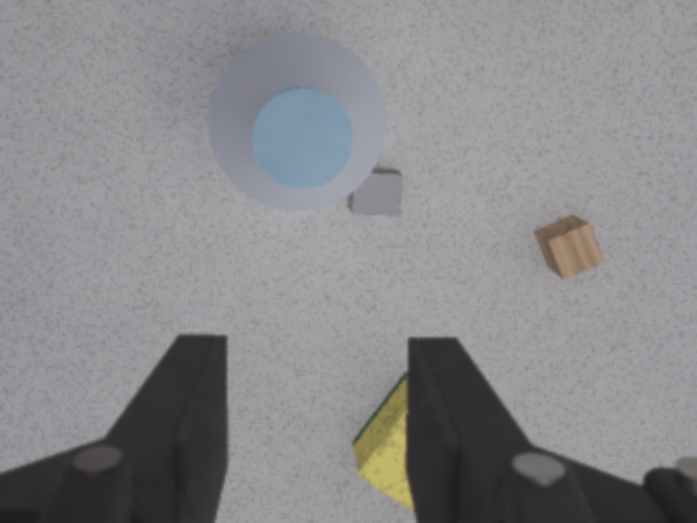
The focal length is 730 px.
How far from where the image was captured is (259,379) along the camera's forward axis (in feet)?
1.488

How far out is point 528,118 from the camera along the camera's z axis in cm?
42.7

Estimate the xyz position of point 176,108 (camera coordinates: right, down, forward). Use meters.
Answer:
(-0.099, -0.088, 0.406)

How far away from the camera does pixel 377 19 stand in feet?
1.325

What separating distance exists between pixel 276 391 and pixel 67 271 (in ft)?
0.480

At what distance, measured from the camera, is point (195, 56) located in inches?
15.73

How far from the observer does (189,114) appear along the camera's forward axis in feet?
1.338

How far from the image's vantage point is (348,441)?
0.470 meters

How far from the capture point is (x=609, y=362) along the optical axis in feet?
1.547

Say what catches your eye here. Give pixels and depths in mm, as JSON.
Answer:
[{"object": "block", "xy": [377, 193], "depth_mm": 406}]

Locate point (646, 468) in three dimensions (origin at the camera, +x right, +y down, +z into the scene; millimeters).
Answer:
(189, 130, 493)

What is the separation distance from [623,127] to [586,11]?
7.1 centimetres

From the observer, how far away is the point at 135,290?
17.00 inches
